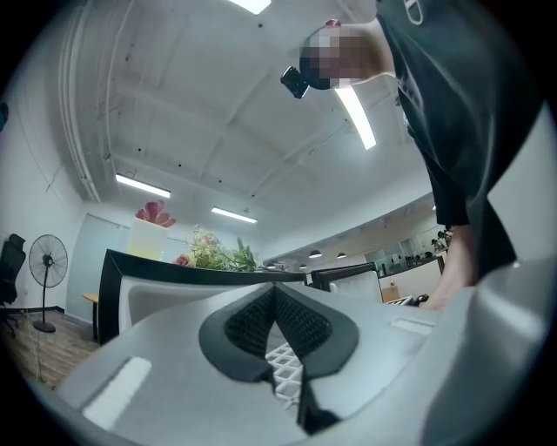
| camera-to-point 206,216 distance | 4.15 meters. |
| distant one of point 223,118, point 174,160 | Point 174,160. |
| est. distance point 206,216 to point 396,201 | 5.62 meters. |
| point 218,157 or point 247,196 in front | Point 218,157. |
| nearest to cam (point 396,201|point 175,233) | Point 396,201. |
